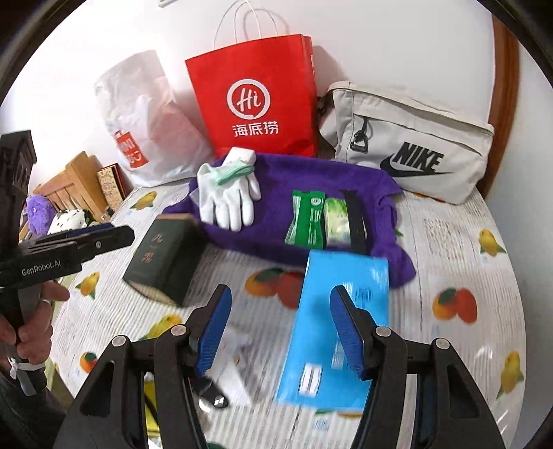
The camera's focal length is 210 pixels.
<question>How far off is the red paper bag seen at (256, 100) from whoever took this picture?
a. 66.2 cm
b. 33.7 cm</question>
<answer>b.</answer>
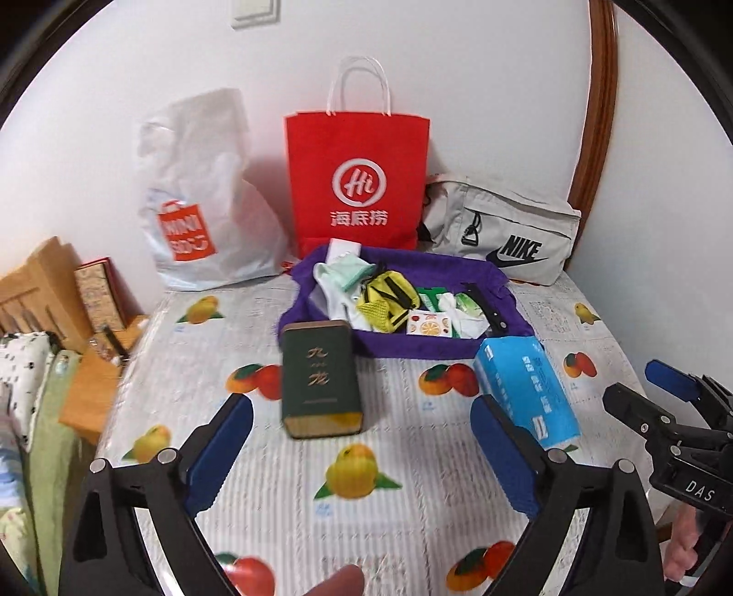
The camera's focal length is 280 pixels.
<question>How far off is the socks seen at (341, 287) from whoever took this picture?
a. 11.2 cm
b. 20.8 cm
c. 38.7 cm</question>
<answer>c.</answer>
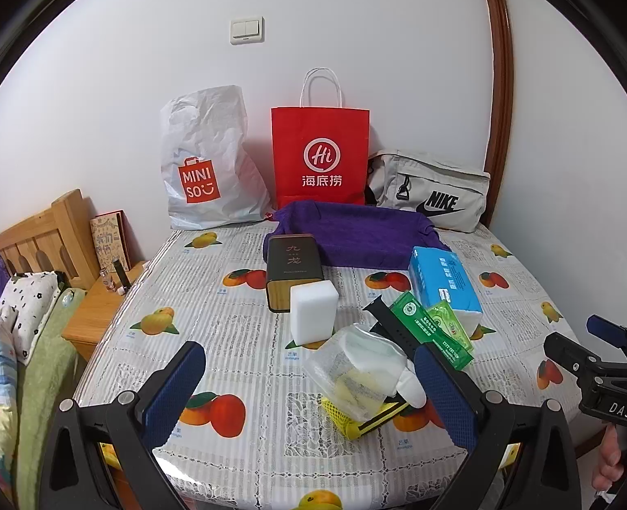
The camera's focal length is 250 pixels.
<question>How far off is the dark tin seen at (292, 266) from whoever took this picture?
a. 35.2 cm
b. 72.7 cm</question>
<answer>a.</answer>
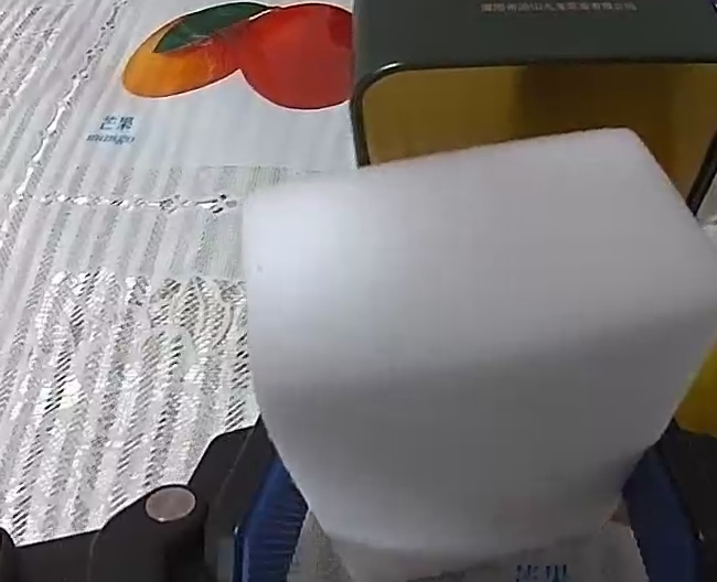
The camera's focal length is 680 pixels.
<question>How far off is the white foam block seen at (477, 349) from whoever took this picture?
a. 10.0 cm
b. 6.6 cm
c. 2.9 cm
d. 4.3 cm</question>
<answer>b.</answer>
